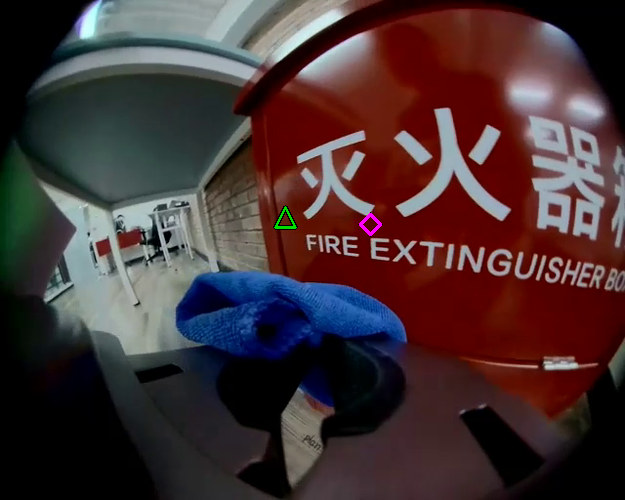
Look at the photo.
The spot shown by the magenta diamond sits 66 mm from the camera.
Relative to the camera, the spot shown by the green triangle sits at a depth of 104 mm.
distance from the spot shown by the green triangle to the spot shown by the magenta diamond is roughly 62 mm
